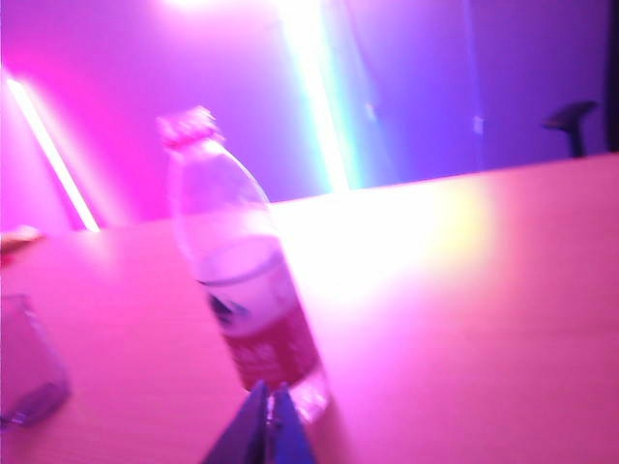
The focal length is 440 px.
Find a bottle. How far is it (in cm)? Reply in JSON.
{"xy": [226, 234], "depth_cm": 27.2}
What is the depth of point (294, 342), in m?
0.309
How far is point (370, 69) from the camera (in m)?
1.771
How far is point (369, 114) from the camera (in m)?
1.846
